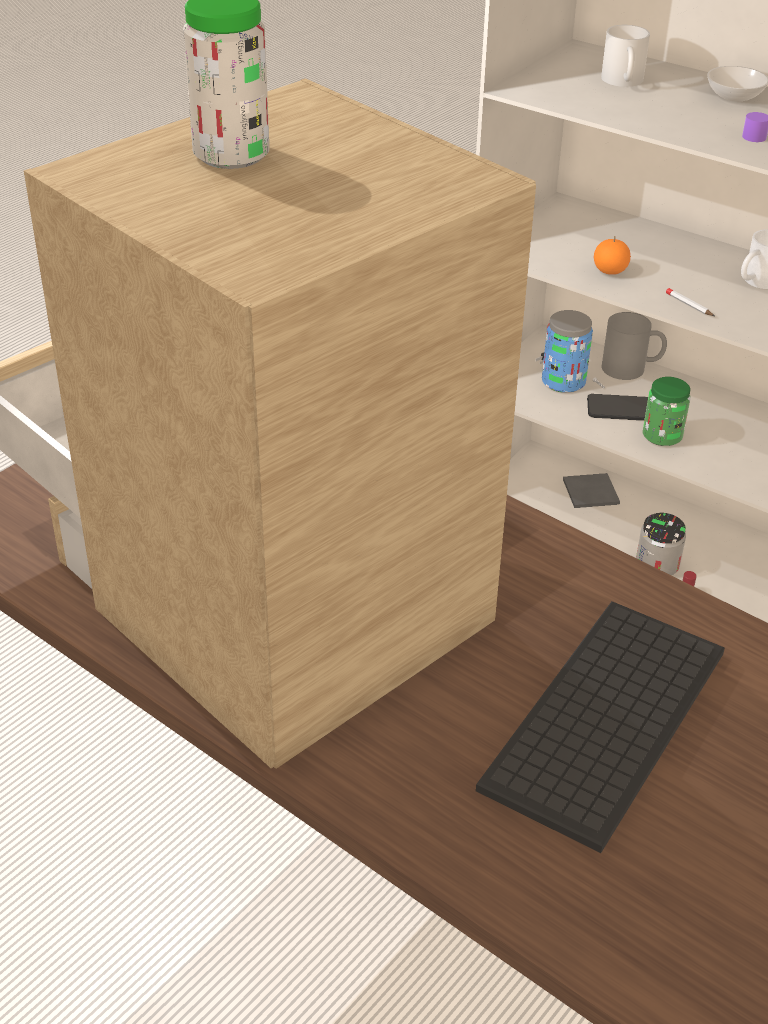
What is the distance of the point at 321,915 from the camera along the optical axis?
2074mm

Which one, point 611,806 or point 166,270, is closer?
point 166,270

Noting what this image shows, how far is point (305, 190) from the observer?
111.3 centimetres

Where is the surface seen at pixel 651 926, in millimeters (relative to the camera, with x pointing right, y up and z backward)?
(231, -358, -1158)

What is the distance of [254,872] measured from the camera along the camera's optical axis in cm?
213.3

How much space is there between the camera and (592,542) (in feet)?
5.097

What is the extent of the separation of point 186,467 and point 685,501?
6.263 feet

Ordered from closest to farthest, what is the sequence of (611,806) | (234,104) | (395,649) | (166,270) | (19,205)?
(166,270), (234,104), (611,806), (395,649), (19,205)

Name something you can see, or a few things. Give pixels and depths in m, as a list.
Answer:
- jar (227, 82): 1.089 m

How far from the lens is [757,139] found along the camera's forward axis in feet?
6.949

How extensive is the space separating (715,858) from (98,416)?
2.268ft

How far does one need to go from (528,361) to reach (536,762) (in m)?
1.561

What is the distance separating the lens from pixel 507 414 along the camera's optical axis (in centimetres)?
127.0

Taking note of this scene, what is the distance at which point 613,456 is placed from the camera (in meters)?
2.923

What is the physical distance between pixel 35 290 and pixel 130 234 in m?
2.609

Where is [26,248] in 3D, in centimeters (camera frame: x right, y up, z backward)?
(-98.7, 72.7, -370.4)

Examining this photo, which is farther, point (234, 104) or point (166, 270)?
point (234, 104)

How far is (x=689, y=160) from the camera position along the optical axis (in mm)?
2455
